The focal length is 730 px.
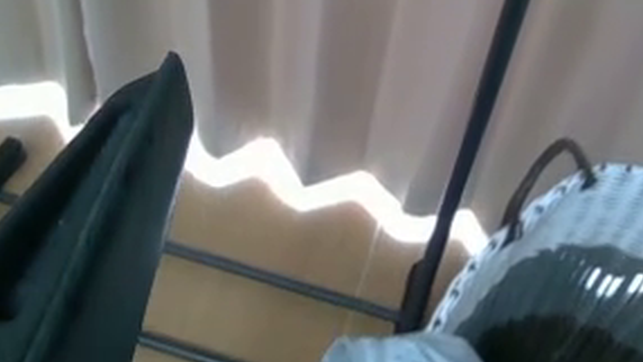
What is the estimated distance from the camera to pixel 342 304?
44.35 inches

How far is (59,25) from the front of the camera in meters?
1.17

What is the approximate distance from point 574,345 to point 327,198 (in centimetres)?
46.3

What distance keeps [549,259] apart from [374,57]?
15.19 inches

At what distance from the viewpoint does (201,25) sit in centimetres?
111.4

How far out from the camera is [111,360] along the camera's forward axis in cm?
16.0

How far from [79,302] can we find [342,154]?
3.632 ft

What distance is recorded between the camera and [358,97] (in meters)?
1.15

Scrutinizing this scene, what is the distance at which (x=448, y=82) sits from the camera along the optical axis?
1.10m

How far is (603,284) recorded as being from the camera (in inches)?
39.36

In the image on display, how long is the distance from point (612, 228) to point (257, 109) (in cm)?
58.6

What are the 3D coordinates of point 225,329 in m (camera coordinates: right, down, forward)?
(-0.132, 0.213, 1.099)

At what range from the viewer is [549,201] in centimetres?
80.2

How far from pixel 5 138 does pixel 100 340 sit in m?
1.23

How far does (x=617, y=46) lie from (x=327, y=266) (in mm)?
553

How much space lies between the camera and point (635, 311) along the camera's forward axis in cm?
98.6

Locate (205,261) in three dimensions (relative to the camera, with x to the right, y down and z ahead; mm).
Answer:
(-171, 122, 1158)

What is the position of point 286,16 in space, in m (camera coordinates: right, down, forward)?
(-0.048, -0.241, 1.073)

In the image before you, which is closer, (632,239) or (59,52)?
(632,239)
